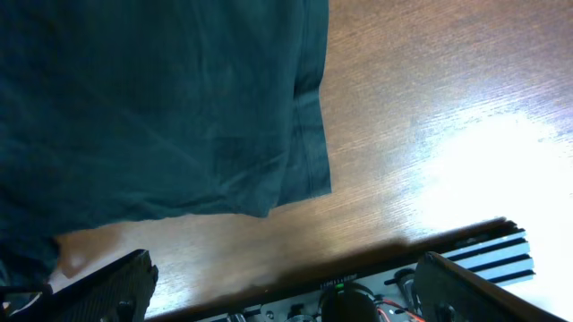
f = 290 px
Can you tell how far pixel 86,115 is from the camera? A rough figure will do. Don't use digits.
Thirty-three centimetres
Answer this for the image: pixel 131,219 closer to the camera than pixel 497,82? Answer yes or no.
No
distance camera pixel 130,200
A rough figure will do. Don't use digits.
Thirty-five centimetres
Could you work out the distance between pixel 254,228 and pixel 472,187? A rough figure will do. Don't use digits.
Twenty-five centimetres
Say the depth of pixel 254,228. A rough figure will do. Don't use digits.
Thirty-five centimetres
